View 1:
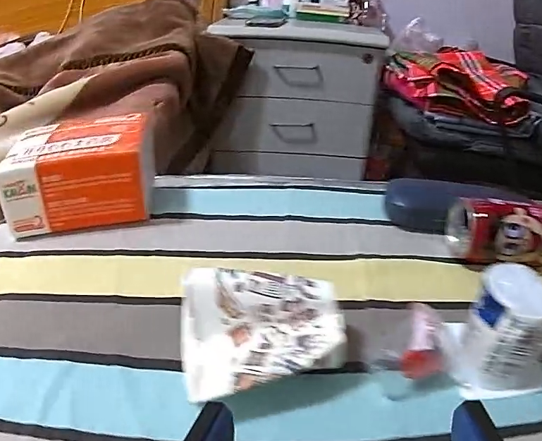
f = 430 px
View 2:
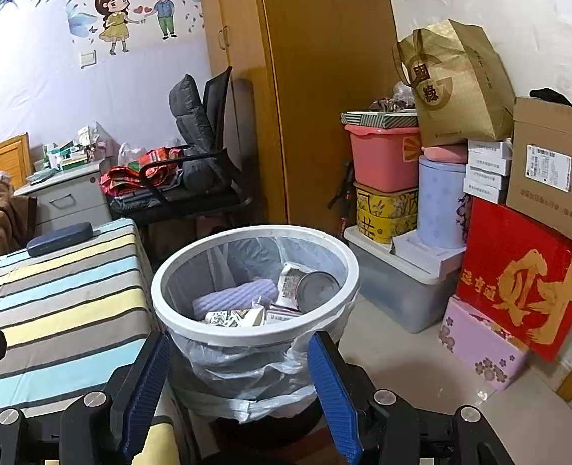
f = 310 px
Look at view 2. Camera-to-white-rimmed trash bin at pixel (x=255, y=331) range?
245 mm
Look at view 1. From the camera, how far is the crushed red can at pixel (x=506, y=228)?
280 mm
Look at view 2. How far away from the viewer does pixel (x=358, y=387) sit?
82 mm
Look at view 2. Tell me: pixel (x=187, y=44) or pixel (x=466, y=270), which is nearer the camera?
pixel (x=466, y=270)
